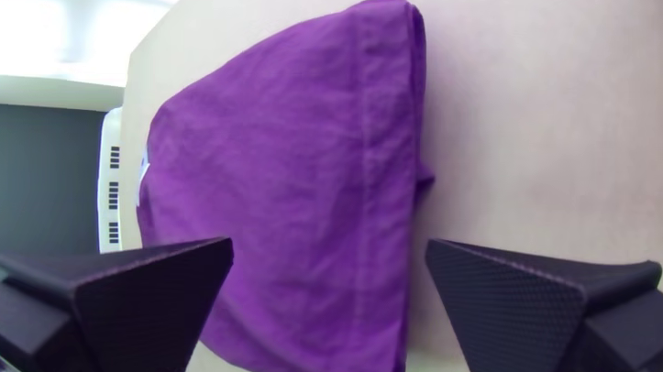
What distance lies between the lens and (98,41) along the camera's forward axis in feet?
1.95

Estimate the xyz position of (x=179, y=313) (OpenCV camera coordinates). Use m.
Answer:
(-0.039, 0.034, 0.071)

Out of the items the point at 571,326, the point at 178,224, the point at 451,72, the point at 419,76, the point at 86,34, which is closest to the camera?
the point at 571,326

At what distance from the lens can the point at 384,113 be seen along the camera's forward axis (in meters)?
0.12

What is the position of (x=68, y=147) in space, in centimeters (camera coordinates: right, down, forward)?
(-131.9, -17.0, 115.9)

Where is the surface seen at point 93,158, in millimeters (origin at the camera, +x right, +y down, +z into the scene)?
(-1222, -118, 1273)

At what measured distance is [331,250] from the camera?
5.37 inches

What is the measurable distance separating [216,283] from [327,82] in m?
0.09

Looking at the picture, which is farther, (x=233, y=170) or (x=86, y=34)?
(x=86, y=34)

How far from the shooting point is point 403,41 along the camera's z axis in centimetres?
11.2

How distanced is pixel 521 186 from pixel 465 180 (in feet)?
0.09

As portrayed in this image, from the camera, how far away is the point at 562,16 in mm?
101

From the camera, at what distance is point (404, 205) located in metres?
0.12

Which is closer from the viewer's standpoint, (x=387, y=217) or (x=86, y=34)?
(x=387, y=217)

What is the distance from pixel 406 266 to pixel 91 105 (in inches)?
63.09

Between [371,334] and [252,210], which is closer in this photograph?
[371,334]

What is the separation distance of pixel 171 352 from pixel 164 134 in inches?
8.55

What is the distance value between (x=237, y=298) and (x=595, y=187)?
18.5 centimetres

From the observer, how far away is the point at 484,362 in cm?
6.9

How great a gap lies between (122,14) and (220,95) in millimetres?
600

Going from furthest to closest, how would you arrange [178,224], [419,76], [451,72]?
[178,224], [451,72], [419,76]

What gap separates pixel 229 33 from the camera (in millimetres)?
277

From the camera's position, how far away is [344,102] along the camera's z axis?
0.419 feet
